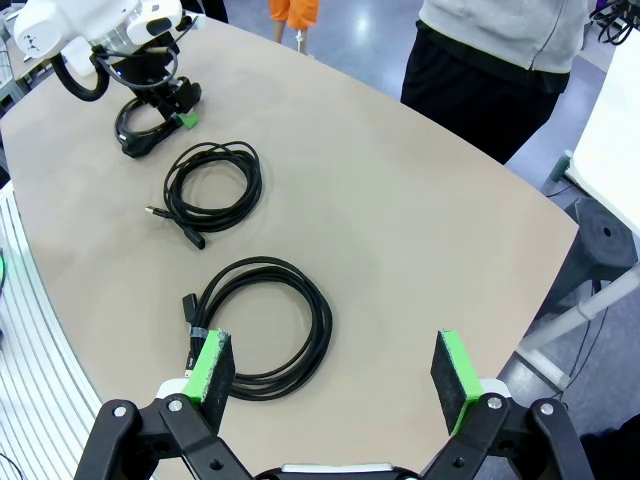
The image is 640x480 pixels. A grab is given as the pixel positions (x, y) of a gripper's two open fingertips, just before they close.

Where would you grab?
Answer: [[145, 224], [190, 199]]

